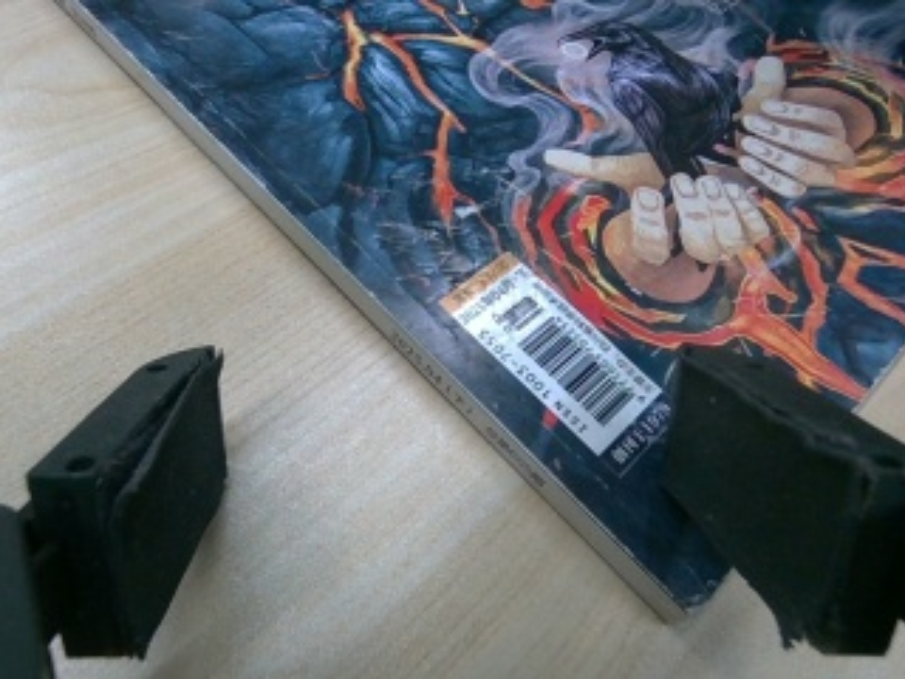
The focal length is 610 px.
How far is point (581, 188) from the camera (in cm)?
13.5
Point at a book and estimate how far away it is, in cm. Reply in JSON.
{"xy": [589, 185], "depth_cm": 13.6}
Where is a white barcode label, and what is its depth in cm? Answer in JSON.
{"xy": [510, 309], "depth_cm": 11.7}
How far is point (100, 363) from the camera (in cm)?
11.1
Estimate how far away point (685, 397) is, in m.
0.09
